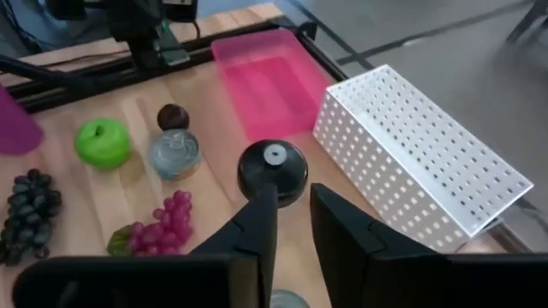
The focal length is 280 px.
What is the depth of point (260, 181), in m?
0.248
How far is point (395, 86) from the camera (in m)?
0.499
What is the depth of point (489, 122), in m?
1.848
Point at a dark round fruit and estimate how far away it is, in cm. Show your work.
Pixel: (174, 118)
Edges: (156, 118), (188, 115)
Span in the image = sqrt((188 - 156)^2 + (118 - 115)^2) = 32 px
Real span: about 5.5 cm
Depth = focal length * real span / span in the image = 280 * 5.5 / 32 = 48.1 cm
